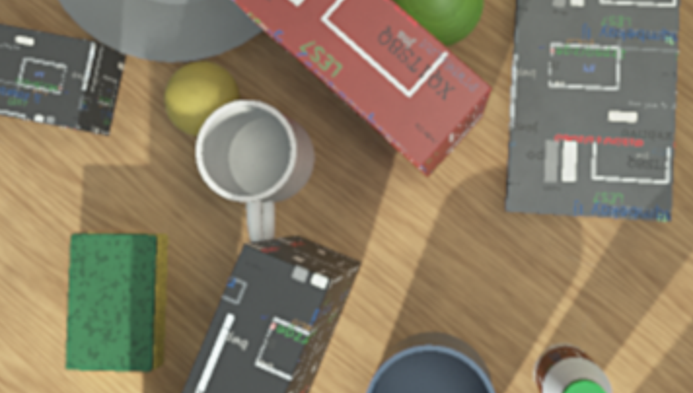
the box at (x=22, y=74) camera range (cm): 77.0
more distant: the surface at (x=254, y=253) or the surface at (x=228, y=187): surface at (x=228, y=187)
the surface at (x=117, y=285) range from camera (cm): 80.0
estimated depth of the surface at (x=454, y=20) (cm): 75.8
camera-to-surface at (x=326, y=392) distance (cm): 82.1
